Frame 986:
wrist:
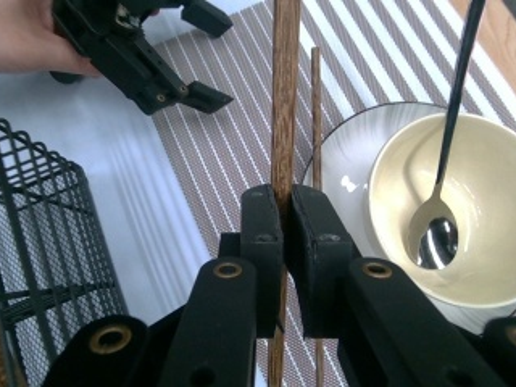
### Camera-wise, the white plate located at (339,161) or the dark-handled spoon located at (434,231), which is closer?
the dark-handled spoon

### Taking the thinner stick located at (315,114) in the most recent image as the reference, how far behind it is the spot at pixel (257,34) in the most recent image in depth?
0.058 m

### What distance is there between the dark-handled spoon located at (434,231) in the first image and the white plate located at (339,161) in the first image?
0.087 m

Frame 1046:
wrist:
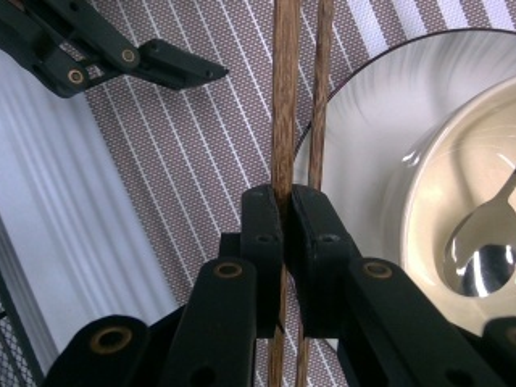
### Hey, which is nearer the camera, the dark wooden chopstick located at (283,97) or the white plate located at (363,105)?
the dark wooden chopstick

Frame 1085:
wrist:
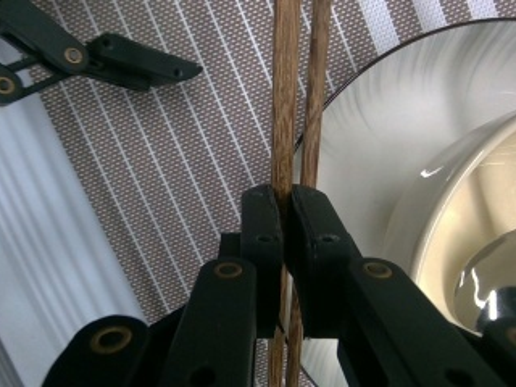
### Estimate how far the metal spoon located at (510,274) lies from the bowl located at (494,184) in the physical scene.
0.038 m

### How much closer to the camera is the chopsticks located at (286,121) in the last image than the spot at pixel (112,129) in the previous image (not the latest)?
0.108 m

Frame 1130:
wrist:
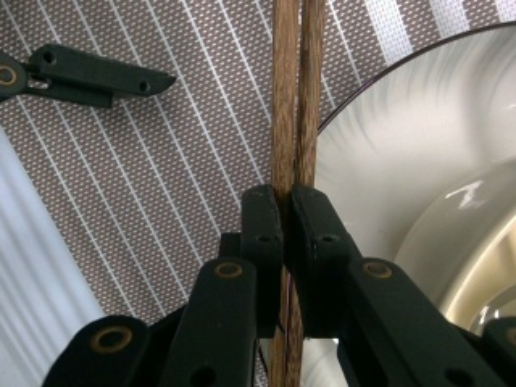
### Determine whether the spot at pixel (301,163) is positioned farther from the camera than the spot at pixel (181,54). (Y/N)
N

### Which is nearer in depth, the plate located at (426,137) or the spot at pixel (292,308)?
the spot at pixel (292,308)

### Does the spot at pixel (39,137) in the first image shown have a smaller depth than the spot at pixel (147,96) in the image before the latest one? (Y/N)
N

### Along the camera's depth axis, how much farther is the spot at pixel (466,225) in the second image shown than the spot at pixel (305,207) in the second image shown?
0.073 m

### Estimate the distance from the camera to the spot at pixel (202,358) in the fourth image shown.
0.047 m

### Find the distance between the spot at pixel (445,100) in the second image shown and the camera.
0.186 m

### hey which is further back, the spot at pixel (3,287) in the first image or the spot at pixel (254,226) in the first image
the spot at pixel (3,287) in the first image

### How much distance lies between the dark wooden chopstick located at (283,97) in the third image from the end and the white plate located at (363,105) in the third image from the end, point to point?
0.106 m

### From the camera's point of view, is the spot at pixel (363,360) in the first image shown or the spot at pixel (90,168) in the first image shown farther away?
the spot at pixel (90,168) in the first image shown

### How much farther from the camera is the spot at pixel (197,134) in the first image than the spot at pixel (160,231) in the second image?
0.108 m

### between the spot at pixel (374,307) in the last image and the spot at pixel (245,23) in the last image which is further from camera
the spot at pixel (245,23) in the last image

